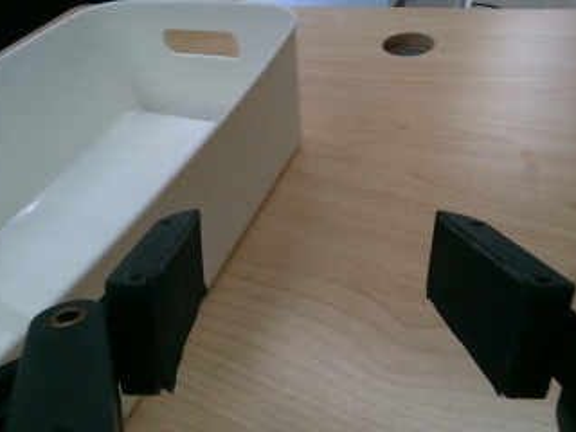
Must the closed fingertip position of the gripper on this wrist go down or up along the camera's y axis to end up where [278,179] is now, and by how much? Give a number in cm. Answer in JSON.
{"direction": "up", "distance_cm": 3.5}

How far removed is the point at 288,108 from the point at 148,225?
143 millimetres

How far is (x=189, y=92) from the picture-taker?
1.118ft

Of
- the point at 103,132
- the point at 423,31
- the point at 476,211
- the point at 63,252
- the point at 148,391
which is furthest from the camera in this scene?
the point at 423,31

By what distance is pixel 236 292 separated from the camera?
22.4 centimetres

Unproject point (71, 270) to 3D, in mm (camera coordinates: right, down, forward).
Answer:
(-142, 36, 251)

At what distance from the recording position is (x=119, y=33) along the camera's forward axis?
0.325 meters

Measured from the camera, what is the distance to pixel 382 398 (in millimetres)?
176

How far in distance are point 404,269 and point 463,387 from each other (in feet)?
0.217

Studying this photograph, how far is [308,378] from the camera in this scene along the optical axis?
0.186 m

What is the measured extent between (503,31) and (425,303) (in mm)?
316

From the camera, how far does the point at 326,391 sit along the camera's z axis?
0.596 feet

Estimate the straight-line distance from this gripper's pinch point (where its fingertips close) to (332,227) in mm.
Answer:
135

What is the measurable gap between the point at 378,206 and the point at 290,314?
3.63 inches

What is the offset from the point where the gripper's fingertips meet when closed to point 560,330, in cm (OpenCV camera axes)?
(4.2, 1.2, -4.2)

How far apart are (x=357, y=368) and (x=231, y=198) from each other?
0.107 m

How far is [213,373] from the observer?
19.4cm

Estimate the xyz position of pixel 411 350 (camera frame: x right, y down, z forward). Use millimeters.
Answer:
(59, 65, 189)

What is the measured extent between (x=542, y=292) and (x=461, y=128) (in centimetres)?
25.1

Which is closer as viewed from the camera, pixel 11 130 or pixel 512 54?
pixel 11 130

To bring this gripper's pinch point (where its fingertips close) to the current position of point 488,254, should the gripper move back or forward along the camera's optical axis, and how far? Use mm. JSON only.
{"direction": "back", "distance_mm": 32}

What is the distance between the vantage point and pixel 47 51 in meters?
0.293

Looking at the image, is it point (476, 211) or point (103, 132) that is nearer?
point (476, 211)

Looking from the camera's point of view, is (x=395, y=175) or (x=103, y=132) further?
(x=103, y=132)

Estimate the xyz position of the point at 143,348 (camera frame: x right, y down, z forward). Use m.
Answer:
(-0.027, 0.024, 0.071)

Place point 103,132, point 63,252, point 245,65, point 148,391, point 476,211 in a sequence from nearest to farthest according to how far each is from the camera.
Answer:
point 148,391
point 476,211
point 63,252
point 245,65
point 103,132

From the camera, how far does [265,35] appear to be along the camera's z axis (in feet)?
0.898
